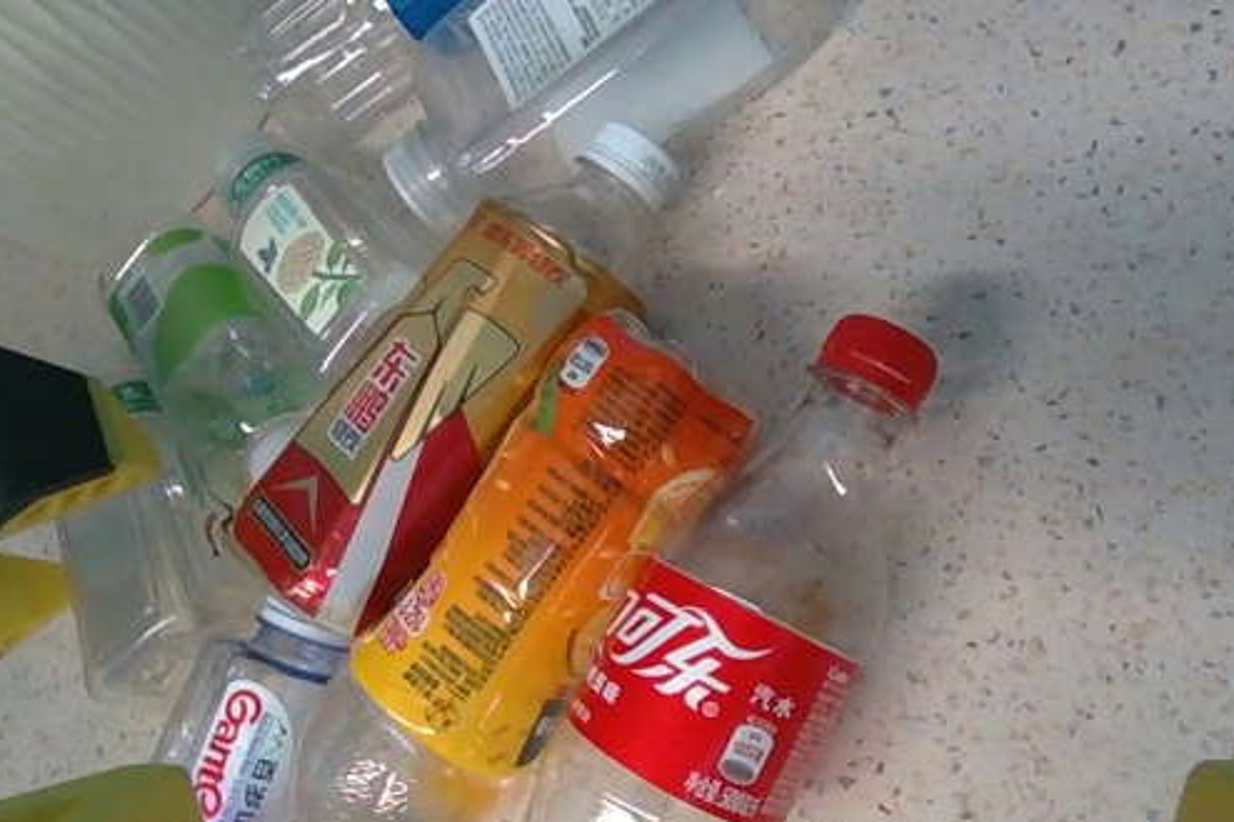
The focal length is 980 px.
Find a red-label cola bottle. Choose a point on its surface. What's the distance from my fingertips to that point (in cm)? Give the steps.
Where the fingertips would meet: pixel (685, 813), depth ≈ 9.3 cm
Red-label cola bottle: pixel (708, 703), depth ≈ 22.0 cm
Ahead = object depth − fingertip depth = 22.0 − 9.3 = 12.7 cm
Right of the fingertips ≈ 0.7 cm
Down from the fingertips ≈ 2.2 cm
Straight-line distance = √(ahead² + right² + down²) = √(12.7² + 0.7² + 2.2²) = 12.9 cm
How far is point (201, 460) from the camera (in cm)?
36.0
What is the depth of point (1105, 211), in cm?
27.7
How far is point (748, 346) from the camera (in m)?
0.318
